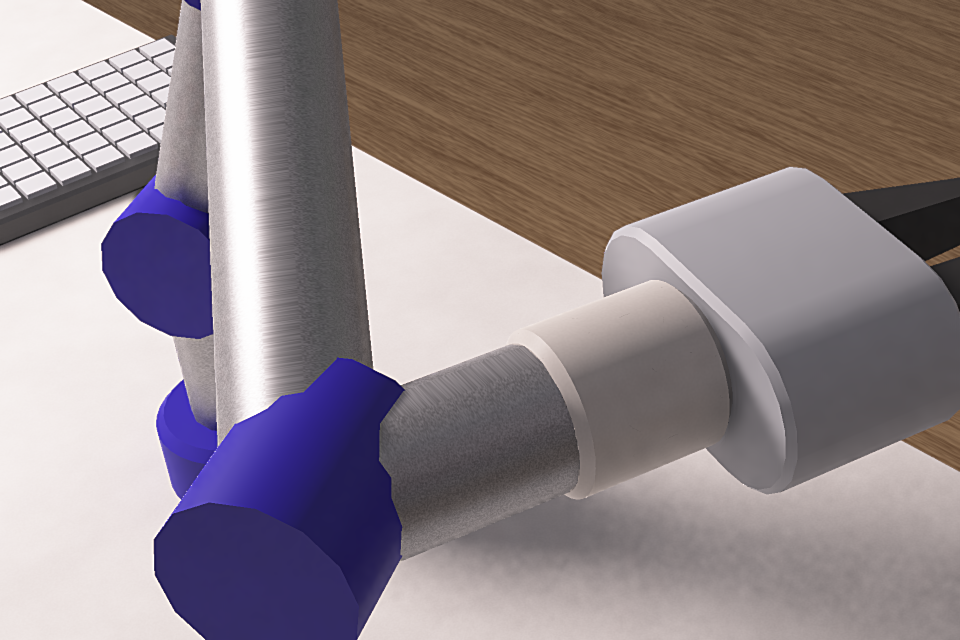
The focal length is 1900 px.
Input: Checking: how far is pixel (421, 445) from pixel (794, 374)? Use cm. Roughly is fine.
Output: 10 cm
Input: Please tell me the depth of pixel (421, 445) as seen from the camera. Use cm. Roughly is fine.
Output: 48 cm
Input: how much deeper in the frame is pixel (99, 92) than pixel (829, 313)
Use cm. Roughly is fine.
Output: 54 cm
Input: camera to pixel (605, 456) distance pls
Use cm. Roughly is fine.
Output: 50 cm
